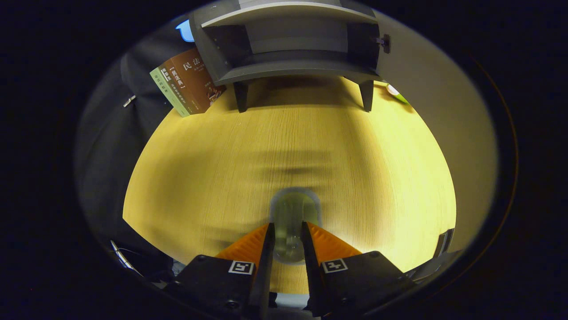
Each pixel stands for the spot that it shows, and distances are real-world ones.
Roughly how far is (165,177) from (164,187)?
31 mm

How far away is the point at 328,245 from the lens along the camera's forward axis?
0.095m

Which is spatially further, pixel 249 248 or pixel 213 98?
pixel 213 98

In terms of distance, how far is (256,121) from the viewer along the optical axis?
0.979ft

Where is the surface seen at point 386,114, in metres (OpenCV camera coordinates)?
(0.240, -0.144, 0.270)

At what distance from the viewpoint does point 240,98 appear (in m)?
0.301

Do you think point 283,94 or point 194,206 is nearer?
point 194,206

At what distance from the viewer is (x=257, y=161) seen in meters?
0.248

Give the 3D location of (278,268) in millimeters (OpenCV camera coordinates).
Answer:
(-12, 158, 149)

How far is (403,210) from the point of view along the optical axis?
0.170 metres

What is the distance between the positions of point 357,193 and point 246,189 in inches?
6.82

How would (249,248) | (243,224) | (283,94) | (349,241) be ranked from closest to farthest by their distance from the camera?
(249,248) < (349,241) < (243,224) < (283,94)

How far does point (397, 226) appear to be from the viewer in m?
0.161

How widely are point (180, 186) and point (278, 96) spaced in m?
0.338

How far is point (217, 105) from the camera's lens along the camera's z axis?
0.367 metres

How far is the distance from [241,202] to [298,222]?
0.102m

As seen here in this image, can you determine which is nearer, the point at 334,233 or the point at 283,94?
the point at 334,233

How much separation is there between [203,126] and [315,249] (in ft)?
1.258

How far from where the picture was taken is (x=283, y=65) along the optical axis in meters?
0.216

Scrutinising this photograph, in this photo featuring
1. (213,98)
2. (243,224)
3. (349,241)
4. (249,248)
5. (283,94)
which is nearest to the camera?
(249,248)

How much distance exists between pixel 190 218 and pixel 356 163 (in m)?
0.317

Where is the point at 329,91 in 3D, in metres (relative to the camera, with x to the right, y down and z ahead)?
(0.113, -0.224, 0.327)

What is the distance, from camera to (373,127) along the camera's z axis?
0.255 metres
